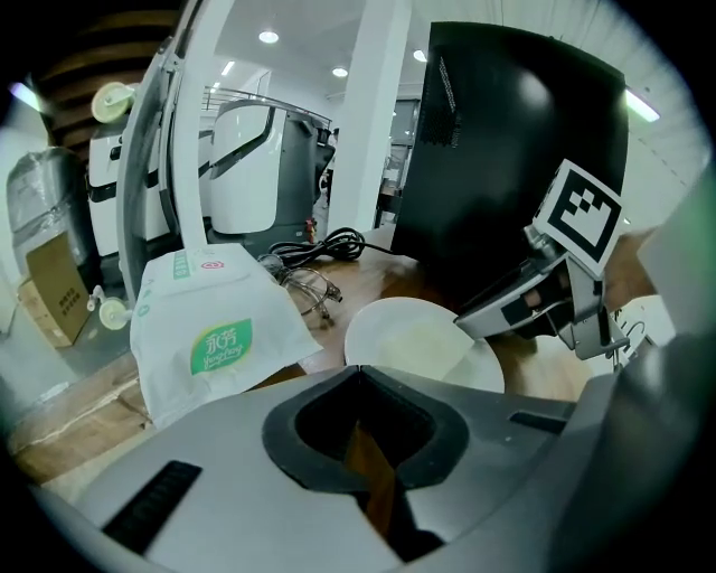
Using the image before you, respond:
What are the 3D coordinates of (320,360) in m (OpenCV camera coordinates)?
(-0.035, 0.069, 0.145)

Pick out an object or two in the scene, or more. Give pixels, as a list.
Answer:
- round white plate (414, 341)
- black cable (324, 245)
- green label (222, 348)

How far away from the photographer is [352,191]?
1.085 metres

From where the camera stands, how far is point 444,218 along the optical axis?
0.269 m

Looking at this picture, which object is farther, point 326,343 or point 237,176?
point 237,176

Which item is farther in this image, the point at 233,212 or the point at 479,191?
the point at 233,212

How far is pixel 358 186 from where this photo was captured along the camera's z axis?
1.052 meters

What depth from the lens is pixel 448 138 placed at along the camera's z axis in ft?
0.702

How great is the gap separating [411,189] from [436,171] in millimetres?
55

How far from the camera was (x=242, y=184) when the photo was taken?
84.4 centimetres

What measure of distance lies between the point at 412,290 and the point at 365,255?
12.6cm

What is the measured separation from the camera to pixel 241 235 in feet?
3.327

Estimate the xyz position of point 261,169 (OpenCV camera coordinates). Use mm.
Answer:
(-623, -739, 870)

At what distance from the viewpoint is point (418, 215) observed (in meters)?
0.289

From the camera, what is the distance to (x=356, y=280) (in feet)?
0.866

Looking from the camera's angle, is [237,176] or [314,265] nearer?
[314,265]

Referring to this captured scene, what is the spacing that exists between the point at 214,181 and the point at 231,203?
0.197 meters

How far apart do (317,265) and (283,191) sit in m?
1.109
